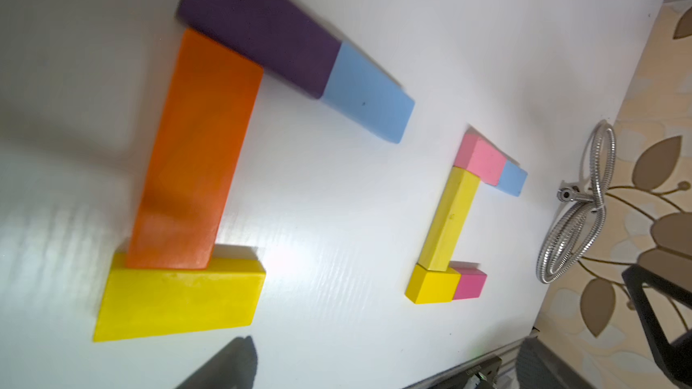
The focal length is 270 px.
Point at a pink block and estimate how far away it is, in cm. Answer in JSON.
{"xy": [481, 159], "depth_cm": 24.0}
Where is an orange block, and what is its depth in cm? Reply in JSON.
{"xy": [215, 81], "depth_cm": 10.8}
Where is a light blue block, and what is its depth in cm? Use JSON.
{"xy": [361, 93], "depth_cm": 14.8}
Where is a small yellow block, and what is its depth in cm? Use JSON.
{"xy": [153, 303], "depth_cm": 11.4}
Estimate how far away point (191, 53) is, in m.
0.10
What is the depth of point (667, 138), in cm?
52.7
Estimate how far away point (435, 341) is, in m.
0.31
